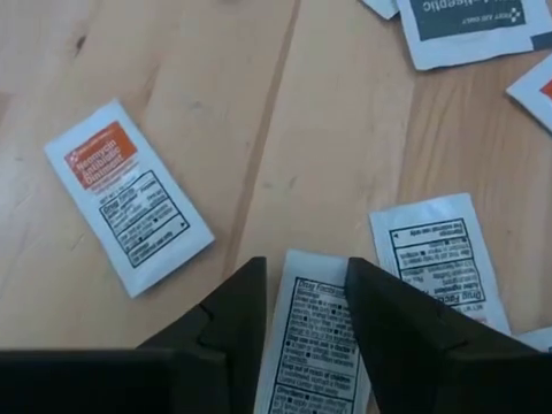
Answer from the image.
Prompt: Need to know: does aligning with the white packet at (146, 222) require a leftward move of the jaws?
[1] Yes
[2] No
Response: 1

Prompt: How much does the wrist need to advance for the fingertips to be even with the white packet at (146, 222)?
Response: 13 millimetres

